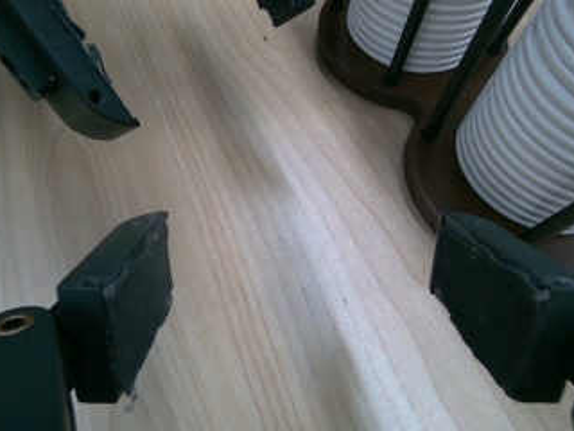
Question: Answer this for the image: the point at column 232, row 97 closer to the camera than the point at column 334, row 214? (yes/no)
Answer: no

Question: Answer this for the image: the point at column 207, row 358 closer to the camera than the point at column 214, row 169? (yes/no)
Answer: yes

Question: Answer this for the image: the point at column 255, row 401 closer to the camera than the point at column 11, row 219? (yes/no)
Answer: yes

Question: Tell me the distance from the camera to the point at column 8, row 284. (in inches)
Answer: 6.3 in

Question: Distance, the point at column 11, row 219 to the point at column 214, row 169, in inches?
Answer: 3.8 in

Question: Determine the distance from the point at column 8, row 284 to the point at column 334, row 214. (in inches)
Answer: 5.8 in

